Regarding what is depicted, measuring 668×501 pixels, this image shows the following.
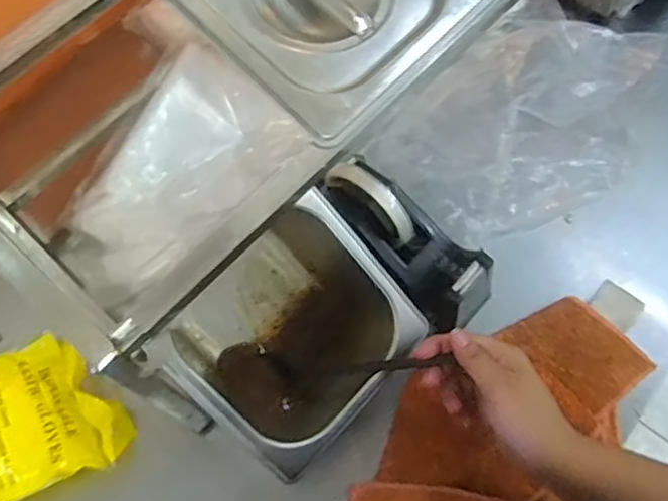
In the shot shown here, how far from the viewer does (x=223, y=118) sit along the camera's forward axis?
62.9 centimetres

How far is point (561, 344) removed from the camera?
1.867ft

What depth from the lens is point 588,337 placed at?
1.865 ft

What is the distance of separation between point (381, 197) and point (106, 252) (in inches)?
10.91

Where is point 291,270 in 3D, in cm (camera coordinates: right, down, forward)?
(-3.7, 1.7, 58.0)

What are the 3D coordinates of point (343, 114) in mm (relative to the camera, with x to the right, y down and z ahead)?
(6, -83, 403)

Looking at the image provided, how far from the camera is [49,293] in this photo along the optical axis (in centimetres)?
53.6

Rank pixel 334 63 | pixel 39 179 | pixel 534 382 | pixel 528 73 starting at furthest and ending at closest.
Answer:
pixel 39 179
pixel 528 73
pixel 534 382
pixel 334 63

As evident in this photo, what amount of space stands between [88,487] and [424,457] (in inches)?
10.74

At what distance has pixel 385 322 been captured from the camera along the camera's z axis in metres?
0.519

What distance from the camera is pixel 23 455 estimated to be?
52.3 centimetres

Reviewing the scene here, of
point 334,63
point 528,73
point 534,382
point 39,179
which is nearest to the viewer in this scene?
point 334,63

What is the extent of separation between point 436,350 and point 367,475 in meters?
0.129

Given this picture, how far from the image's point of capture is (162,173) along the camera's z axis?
62.7 centimetres

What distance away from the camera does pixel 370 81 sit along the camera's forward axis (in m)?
0.410

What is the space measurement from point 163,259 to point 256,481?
0.698ft

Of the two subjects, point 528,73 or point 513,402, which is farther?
point 528,73

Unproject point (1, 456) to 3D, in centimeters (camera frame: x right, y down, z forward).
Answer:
(-25.6, 15.8, 51.7)

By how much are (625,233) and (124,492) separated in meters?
0.507

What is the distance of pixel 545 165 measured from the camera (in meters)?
0.642

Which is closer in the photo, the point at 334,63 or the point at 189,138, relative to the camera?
the point at 334,63

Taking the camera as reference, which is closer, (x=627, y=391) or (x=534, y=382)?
(x=534, y=382)

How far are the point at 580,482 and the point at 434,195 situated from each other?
0.877 feet
